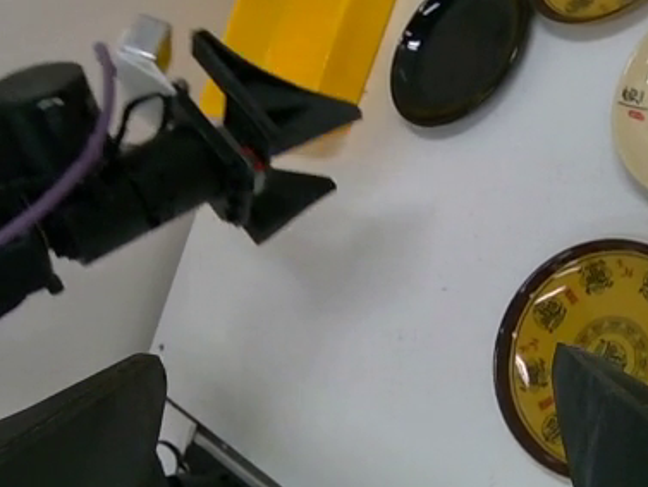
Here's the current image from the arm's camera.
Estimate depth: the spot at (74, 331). 86.8cm
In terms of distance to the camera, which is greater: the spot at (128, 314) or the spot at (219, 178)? the spot at (128, 314)
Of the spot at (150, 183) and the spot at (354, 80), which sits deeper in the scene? the spot at (354, 80)
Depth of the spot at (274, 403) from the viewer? 65.7cm
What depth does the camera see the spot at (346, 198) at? 66.4cm
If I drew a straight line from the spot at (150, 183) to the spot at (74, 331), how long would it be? 48.8cm
